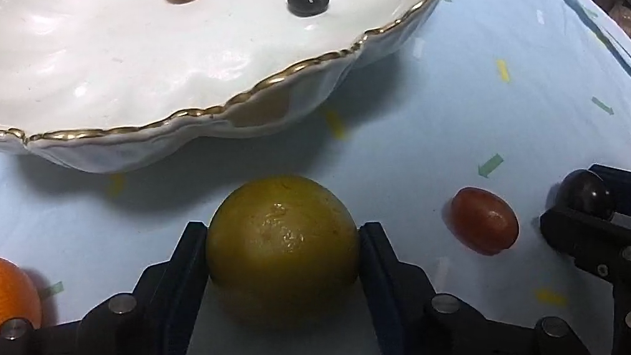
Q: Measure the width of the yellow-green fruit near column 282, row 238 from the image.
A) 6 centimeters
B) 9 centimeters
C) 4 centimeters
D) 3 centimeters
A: C
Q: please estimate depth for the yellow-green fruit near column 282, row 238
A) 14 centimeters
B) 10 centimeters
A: B
